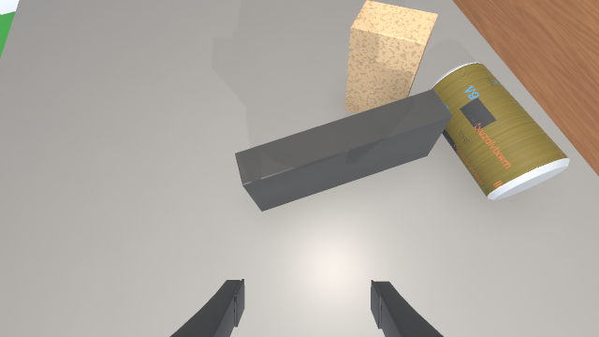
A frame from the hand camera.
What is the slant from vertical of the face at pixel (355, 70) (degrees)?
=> 0°
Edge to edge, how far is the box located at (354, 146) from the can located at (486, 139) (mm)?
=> 13 mm
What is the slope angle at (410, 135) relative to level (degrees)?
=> 90°
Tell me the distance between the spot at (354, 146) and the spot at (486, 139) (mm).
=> 116 mm
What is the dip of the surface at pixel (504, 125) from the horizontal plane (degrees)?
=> 17°
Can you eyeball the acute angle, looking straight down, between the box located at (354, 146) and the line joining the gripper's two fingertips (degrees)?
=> 18°
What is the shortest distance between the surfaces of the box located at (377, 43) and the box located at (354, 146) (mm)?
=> 14 mm
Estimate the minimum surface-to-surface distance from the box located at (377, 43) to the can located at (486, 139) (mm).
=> 16 mm
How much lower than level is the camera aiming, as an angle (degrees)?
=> 63°
